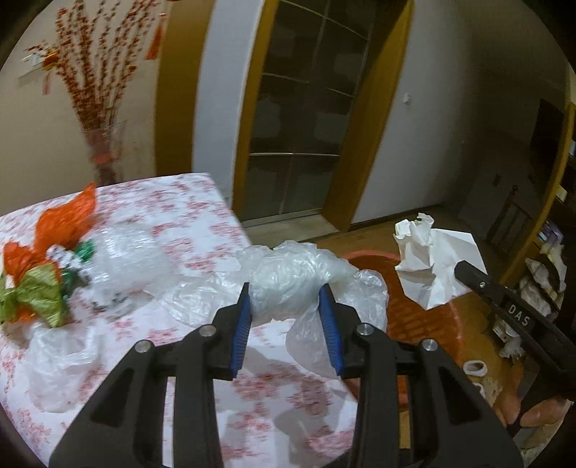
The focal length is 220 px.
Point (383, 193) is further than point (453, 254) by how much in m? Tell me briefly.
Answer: Point (383, 193) is 1.69 m farther back.
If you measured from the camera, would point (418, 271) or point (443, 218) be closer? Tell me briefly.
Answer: Point (418, 271) is closer.
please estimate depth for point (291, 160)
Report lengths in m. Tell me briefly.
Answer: Maybe 1.47 m.
